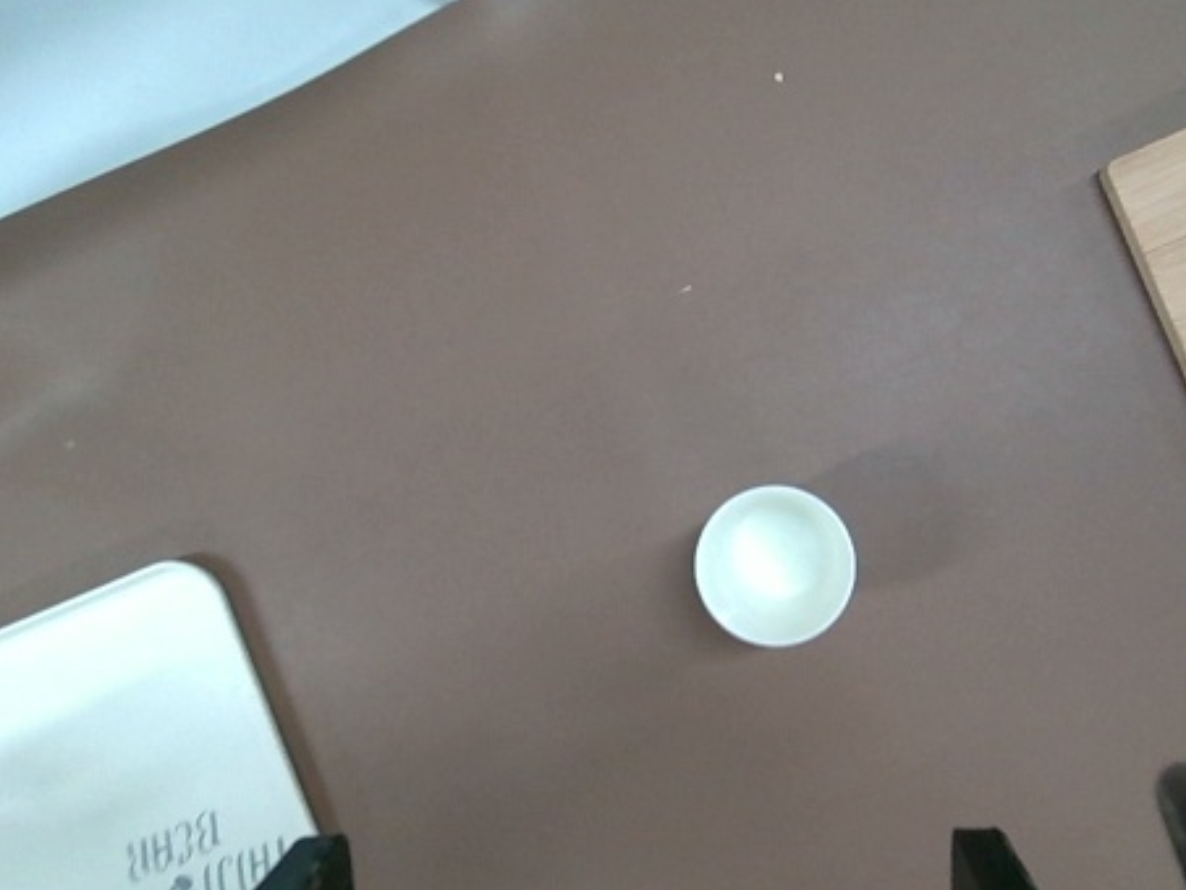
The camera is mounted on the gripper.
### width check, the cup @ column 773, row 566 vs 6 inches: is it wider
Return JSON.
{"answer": false}

